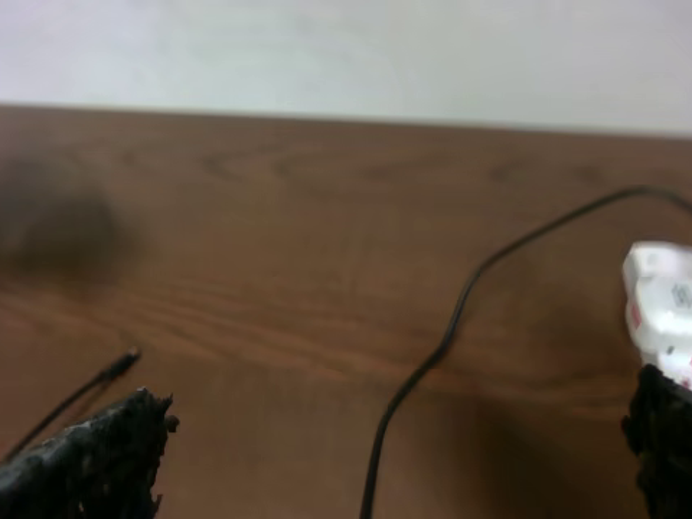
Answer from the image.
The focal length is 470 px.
Q: At what distance from the camera does the spot at column 685, row 211 appear?
A: about 400 millimetres
Q: Is it the spot at column 156, row 453 or the spot at column 196, row 460 that's closer to the camera?
A: the spot at column 156, row 453
Q: Work out whether the spot at column 153, row 250 or the spot at column 114, row 142 is the more distant one.
A: the spot at column 114, row 142
Q: distance camera the spot at column 59, row 176
A: about 574 millimetres
Q: Can you tell how far the spot at column 526, row 103 is from the camera?
A: about 516 millimetres
